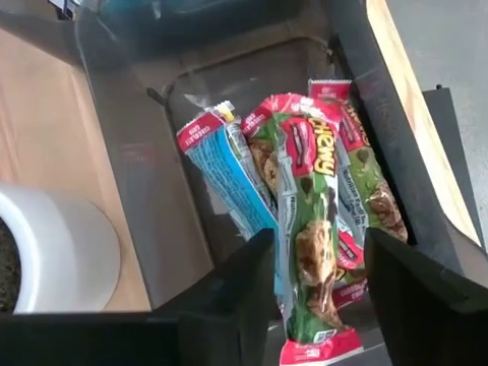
- In a pixel editor, which arrow, right or left, would you hold to drag a marker placed on the blue-and-white bar at [228, 167] over to the green-and-red granola bar at [312, 229]?
A: left
B: right
- B
- Making a two-panel strip of the blue-and-white bar at [228, 167] and the green-and-red granola bar at [312, 229] arranged as they are in the photo, which panel goes on the left, the blue-and-white bar at [228, 167] or the green-and-red granola bar at [312, 229]?
A: the blue-and-white bar
B: the green-and-red granola bar
- A
- Which is nearer to bumping into the top border of the picture: the green-and-red granola bar at [312, 229] or the blue-and-white bar at [228, 167]?
A: the blue-and-white bar
B: the green-and-red granola bar
- A
